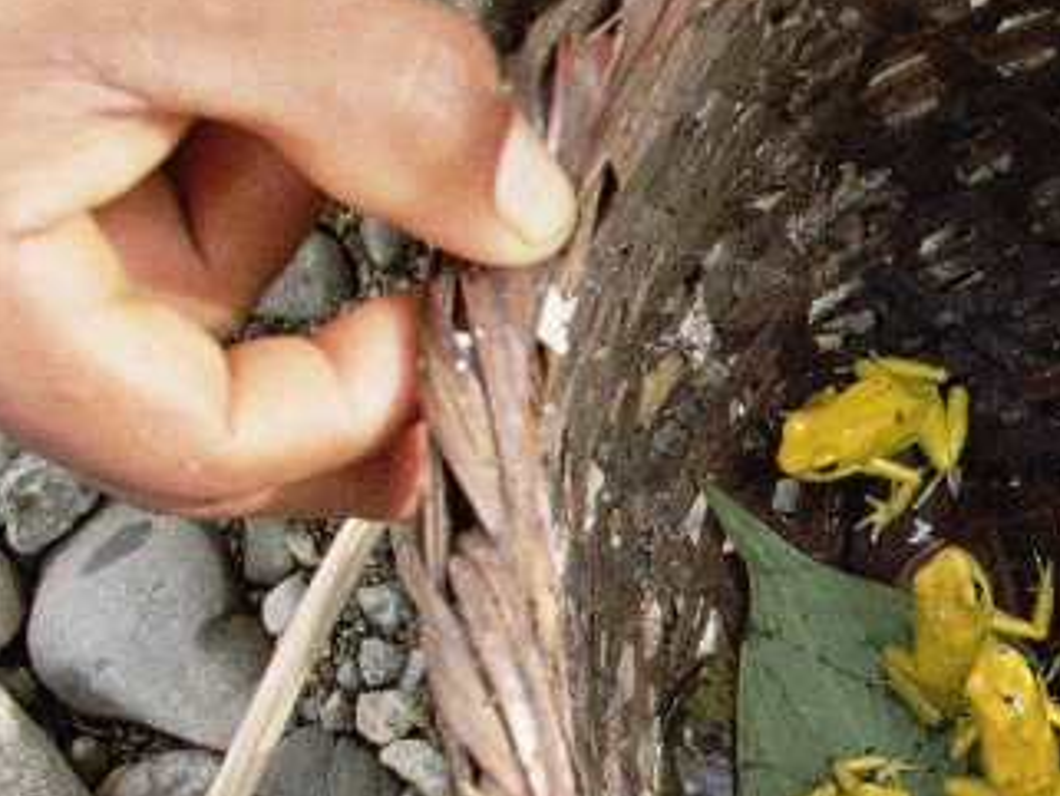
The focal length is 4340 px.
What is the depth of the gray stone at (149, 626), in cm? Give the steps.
Endpoints: (35, 589), (272, 651)
Actual size ≈ 4.4 cm
Size in pixels = √((272 - 35)² + (651 - 589)²) = 245 px
Depth = focal length · actual size / size in pixels = 4340 · 4.4 / 245 = 77.9 cm
